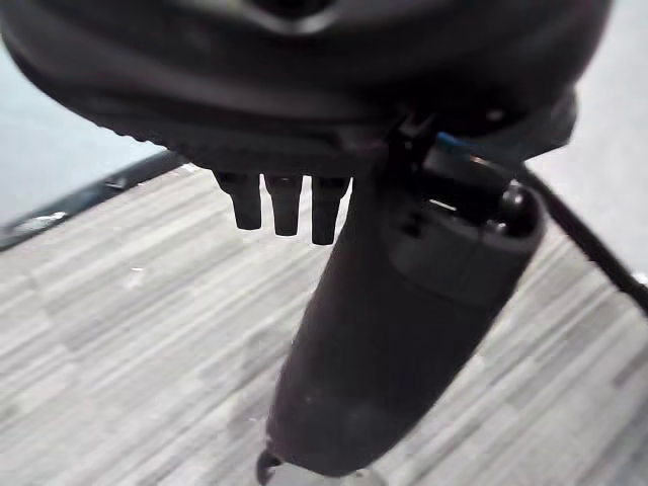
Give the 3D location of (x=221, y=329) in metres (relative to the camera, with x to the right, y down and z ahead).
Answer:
(-0.198, 0.146, 0.590)

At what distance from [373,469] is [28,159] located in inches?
32.33

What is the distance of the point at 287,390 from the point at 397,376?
0.109 feet

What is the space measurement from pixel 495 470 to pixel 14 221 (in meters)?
1.073

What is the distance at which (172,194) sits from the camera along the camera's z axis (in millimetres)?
667

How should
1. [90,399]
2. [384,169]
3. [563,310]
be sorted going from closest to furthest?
[384,169], [90,399], [563,310]

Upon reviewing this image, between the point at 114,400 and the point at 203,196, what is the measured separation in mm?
417

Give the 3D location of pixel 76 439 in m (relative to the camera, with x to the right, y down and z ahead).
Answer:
(-0.401, 0.302, 0.492)

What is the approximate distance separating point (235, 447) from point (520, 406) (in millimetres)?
589

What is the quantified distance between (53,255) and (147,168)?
9.74 inches

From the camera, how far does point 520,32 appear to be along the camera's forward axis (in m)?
0.036

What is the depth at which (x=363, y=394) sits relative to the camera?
7.7cm

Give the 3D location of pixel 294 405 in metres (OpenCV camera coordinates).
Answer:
(-0.008, 0.043, 0.087)

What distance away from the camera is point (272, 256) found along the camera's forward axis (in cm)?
65.8

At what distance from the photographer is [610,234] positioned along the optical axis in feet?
2.393

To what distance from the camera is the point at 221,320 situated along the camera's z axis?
0.596 meters

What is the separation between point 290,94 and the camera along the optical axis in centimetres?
4.8

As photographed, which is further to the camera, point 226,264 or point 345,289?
point 226,264

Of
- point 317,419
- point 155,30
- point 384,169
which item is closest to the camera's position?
point 155,30

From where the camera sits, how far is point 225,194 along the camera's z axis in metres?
0.688

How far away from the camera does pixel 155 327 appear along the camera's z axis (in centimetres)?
57.1

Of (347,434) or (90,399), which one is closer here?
(347,434)

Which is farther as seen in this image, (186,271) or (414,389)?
(186,271)
